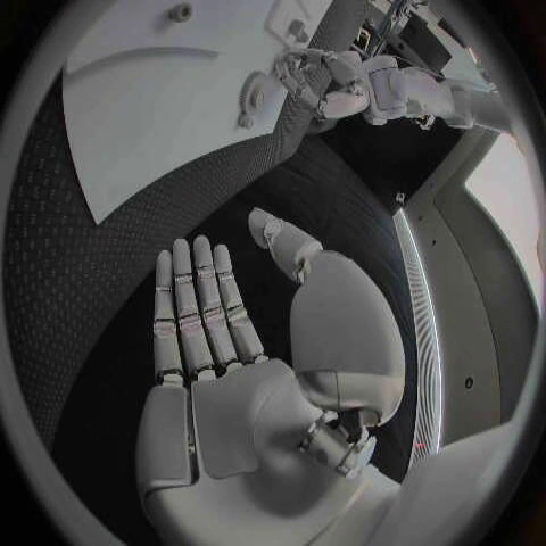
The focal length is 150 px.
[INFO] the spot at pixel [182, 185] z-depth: 19.0 cm.
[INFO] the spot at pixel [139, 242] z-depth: 16.3 cm.
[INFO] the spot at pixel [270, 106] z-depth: 24.1 cm.
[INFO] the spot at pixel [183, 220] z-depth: 23.8 cm.
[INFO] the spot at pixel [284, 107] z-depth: 29.7 cm.
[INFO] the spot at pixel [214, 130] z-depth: 17.1 cm.
